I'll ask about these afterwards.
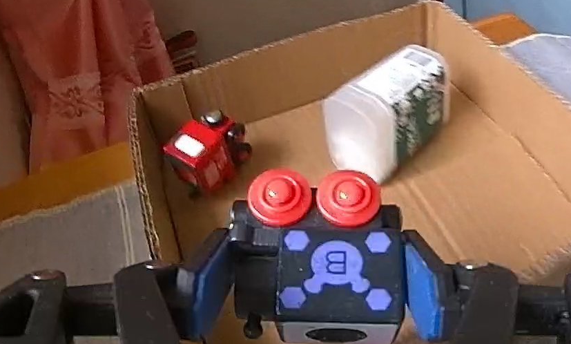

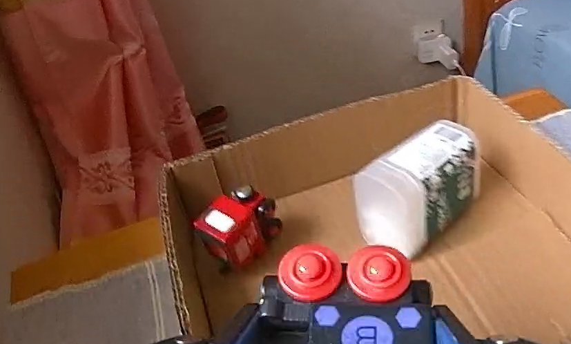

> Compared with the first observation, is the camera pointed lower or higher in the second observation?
Higher
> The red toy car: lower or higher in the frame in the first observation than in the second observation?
Higher
